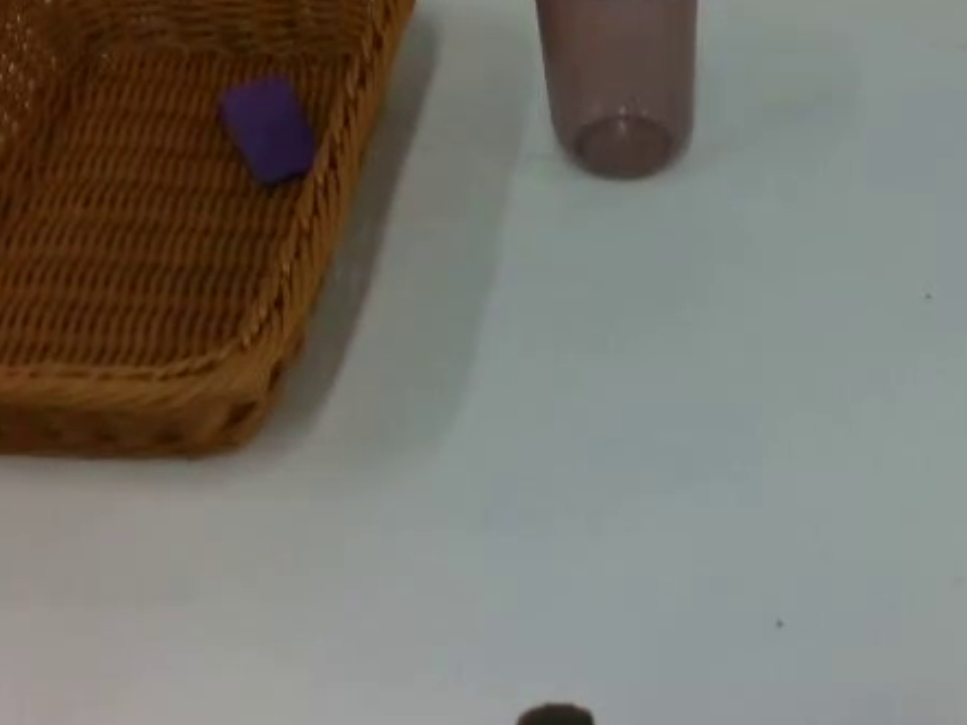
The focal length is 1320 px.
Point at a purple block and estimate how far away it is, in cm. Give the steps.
Position in the image: (262, 118)
Edges: (248, 83), (292, 177)
Size in pixels = √((292 − 248)² + (177 − 83)²) = 104 px
Real size ≈ 4.5 cm
Depth = focal length × real size / size in pixels = 1320 × 4.5 / 104 = 57.1 cm
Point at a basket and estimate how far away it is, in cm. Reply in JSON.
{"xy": [142, 284], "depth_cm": 54.7}
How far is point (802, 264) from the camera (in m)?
0.56
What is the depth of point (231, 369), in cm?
46.2
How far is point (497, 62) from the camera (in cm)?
65.7
